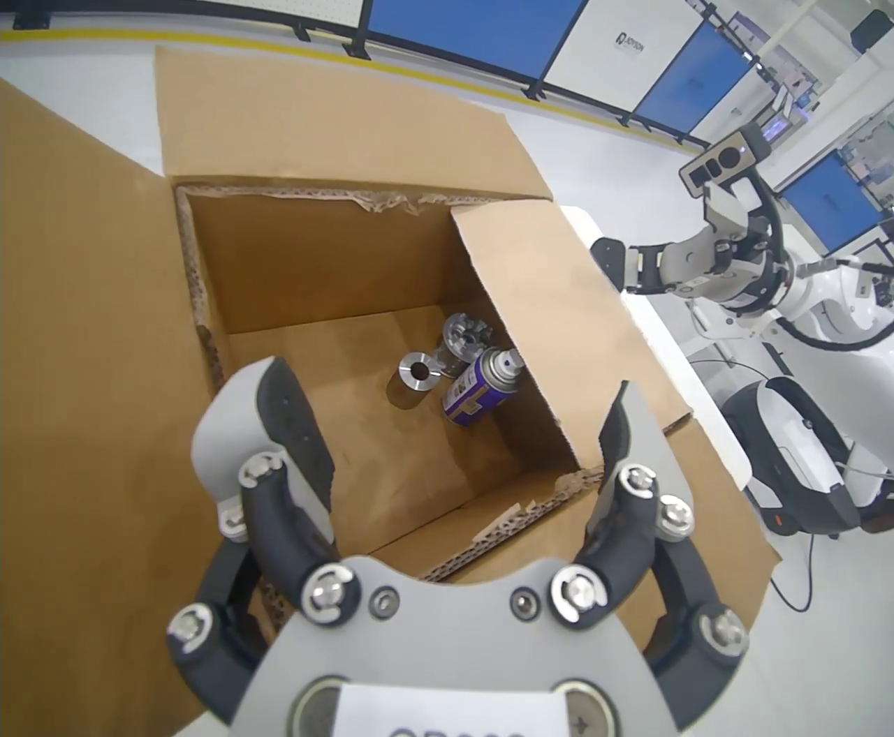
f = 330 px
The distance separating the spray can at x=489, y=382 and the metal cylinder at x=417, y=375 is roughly eight centimetres.
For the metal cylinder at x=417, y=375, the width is four centimetres.
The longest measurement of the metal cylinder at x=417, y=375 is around six centimetres.
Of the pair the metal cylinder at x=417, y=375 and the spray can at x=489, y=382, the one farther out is the metal cylinder.
